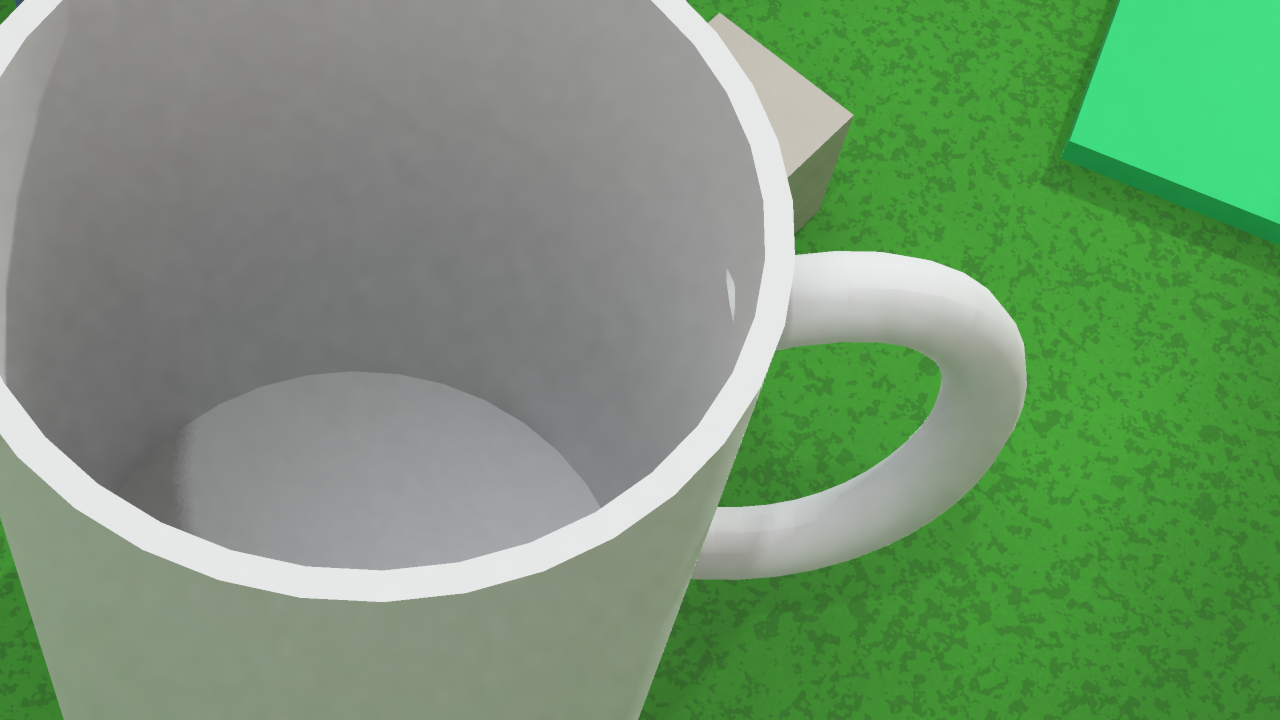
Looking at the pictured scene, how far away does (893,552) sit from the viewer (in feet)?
1.051

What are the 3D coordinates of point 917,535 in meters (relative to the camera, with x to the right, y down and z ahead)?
(0.041, 0.026, 0.322)

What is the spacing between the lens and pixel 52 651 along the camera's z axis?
0.808ft

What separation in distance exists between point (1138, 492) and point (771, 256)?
0.138 m

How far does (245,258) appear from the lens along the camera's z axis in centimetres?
28.3

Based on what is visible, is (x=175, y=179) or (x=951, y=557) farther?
(x=951, y=557)

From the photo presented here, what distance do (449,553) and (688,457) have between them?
0.113m

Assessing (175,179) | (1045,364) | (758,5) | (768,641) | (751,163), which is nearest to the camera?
(751,163)

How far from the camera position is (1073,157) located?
1.175 feet

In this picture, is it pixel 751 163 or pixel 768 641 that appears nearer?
pixel 751 163

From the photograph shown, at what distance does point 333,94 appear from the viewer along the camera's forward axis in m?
0.258

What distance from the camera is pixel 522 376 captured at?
307 millimetres

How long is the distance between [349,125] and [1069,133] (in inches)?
5.75

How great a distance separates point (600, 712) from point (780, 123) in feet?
0.359

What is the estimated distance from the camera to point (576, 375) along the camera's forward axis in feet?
0.970

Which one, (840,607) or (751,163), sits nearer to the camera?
(751,163)

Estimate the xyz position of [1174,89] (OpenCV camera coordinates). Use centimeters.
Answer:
(9.0, -4.5, 36.3)

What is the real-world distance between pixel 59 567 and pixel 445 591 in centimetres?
4.4

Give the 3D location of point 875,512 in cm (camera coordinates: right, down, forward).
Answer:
(3.0, 2.0, 27.7)

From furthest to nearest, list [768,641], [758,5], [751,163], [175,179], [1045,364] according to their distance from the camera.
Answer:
[758,5] > [1045,364] > [768,641] > [175,179] > [751,163]

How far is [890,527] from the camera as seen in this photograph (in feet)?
0.910

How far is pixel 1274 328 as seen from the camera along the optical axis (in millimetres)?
348
